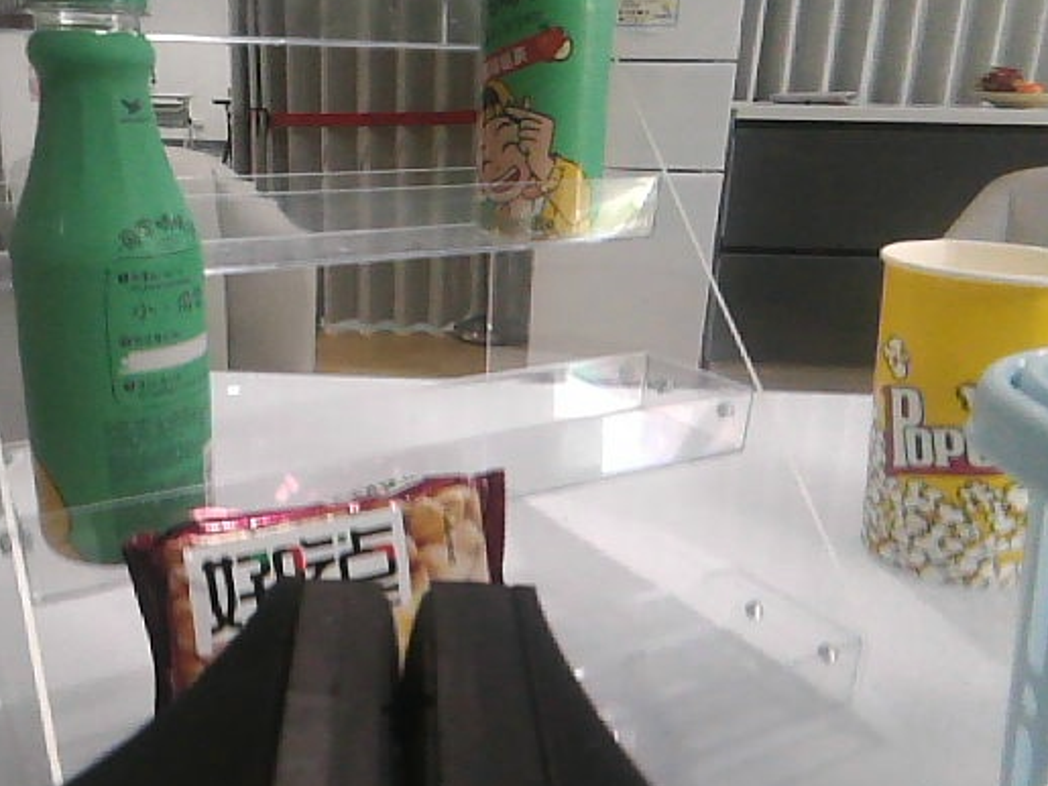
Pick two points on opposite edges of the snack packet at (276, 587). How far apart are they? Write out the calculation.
Real span ≈ 13.6 cm
Opposite edges: (144, 617), (503, 538)
Span in the image = √((503 - 144)² + (617 - 538)²) = 368 px
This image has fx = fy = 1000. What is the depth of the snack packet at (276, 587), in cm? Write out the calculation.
Depth = focal length · real span / span in the image = 1000 · 13.6 / 368 = 37.0 cm
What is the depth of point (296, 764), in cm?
8.0
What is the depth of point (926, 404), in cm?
55.0
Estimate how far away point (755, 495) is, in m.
0.697
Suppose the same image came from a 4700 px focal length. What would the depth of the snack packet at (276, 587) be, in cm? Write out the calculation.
Depth = focal length · real span / span in the image = 4700 · 13.6 / 368 = 173.7 cm
